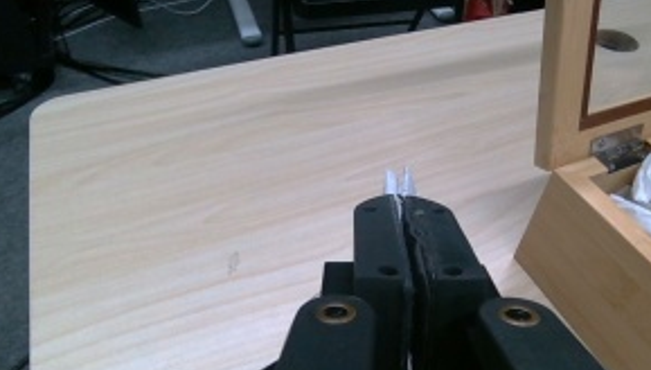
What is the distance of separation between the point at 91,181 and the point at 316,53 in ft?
0.777

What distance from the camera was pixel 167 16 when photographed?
193.4 centimetres

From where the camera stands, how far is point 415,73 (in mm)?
455

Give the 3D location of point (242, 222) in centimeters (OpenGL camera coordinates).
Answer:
(-5.4, -2.5, -32.3)

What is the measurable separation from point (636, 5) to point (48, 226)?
0.363 m

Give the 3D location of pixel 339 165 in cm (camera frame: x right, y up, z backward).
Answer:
(1.1, 1.4, -36.2)

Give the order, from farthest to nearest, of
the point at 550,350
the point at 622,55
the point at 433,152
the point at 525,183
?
the point at 433,152
the point at 525,183
the point at 622,55
the point at 550,350

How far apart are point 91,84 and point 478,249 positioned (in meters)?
1.579

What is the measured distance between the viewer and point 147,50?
1.760m

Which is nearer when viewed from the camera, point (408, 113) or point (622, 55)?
point (622, 55)

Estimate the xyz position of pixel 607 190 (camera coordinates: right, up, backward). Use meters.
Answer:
(0.151, -0.003, -0.252)

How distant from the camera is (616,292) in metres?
0.225

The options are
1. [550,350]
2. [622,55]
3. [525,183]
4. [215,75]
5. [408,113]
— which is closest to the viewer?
[550,350]

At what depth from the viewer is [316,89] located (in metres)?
0.436

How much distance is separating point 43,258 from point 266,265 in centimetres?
13.4

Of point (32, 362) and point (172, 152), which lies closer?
point (32, 362)

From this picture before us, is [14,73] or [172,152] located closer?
[172,152]

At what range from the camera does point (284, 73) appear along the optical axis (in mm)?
454

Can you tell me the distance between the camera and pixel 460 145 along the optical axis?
1.243 feet

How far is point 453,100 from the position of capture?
0.423 metres

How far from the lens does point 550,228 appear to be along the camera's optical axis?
0.260 metres

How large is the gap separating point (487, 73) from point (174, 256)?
324mm

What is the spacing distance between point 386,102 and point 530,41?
0.196 meters
